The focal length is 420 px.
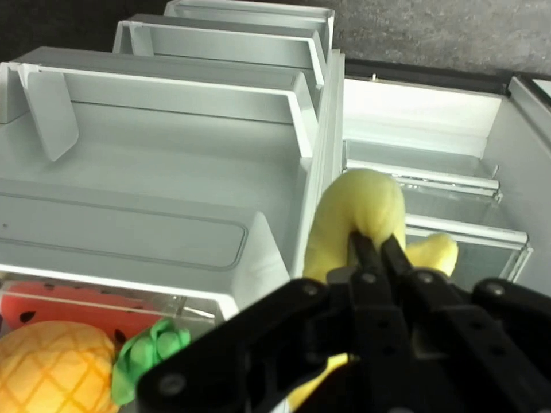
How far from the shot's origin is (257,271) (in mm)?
280

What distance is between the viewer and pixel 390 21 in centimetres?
132.1

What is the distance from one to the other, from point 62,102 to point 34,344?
0.469 metres

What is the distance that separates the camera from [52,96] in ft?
2.033

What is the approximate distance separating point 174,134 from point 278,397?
0.623 metres

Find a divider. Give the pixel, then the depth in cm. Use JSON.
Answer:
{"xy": [45, 113], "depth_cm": 60.9}

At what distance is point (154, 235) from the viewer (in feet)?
0.965

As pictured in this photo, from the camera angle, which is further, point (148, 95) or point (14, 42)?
point (14, 42)

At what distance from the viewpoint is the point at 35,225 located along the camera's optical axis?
0.299 metres

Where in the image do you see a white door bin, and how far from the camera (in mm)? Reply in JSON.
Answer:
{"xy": [175, 97], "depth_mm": 648}

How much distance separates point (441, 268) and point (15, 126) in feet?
2.115

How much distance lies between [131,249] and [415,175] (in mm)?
970

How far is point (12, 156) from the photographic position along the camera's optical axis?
62.4cm

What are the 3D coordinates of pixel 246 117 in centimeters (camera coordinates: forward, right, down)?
(65.0, -4.4, -13.7)

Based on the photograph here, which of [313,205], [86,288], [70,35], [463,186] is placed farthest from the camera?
[70,35]

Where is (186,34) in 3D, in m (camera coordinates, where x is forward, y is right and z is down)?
(0.902, -0.187, -0.365)

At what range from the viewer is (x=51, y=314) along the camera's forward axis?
1.068ft

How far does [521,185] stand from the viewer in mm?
1028

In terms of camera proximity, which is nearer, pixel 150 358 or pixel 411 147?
pixel 150 358
